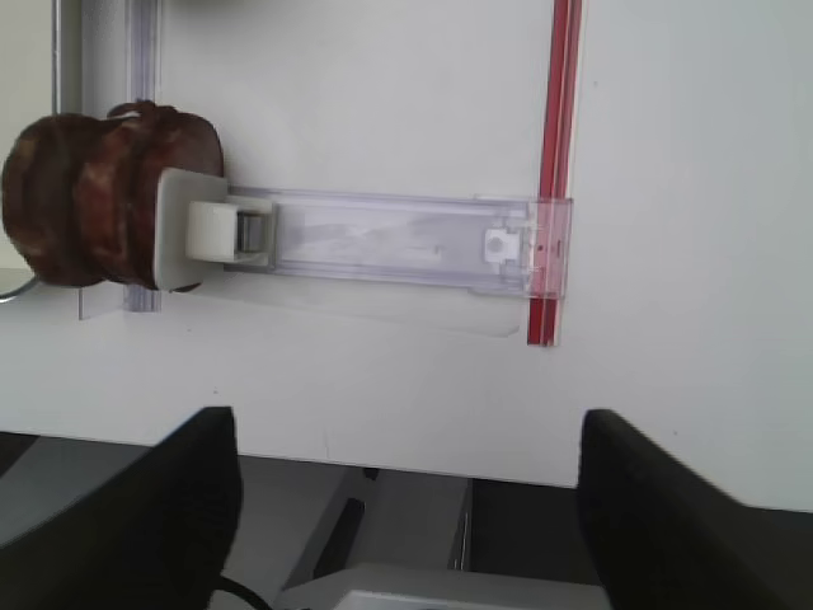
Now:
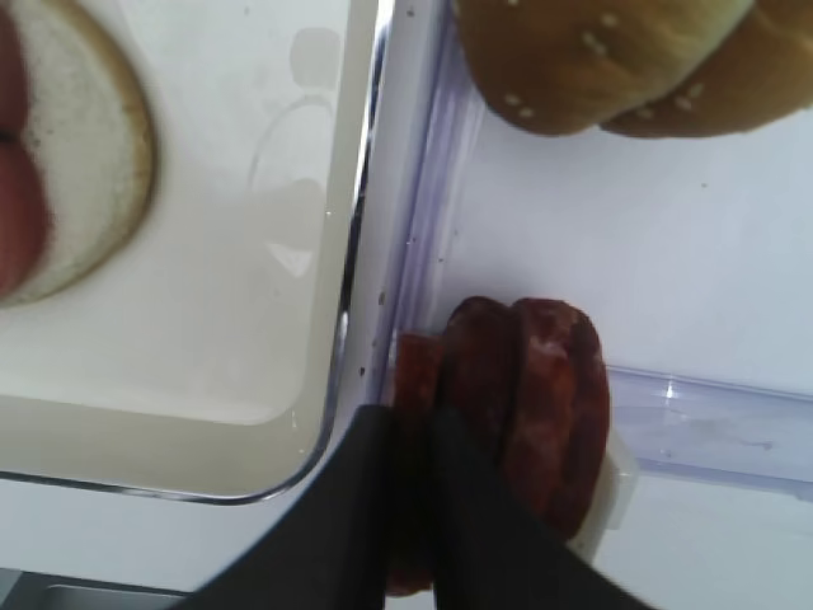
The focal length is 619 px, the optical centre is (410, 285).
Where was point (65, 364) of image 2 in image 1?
out of view
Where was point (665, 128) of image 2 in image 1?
out of view
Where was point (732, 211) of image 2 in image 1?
[350, 57]
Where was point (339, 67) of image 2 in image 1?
out of view
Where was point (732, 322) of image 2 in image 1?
[376, 144]
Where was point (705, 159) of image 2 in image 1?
[320, 21]
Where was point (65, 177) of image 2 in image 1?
out of view
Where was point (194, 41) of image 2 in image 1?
out of view
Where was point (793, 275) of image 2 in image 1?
[410, 100]
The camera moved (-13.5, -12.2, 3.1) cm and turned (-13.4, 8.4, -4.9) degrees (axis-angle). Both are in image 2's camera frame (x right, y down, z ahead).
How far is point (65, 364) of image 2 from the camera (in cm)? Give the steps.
Match in image 1: out of view, so can't triangulate
Depth ~ 18.4 cm
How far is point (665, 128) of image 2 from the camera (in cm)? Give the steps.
Match in image 1: out of view, so can't triangulate
Depth ~ 11.6 cm
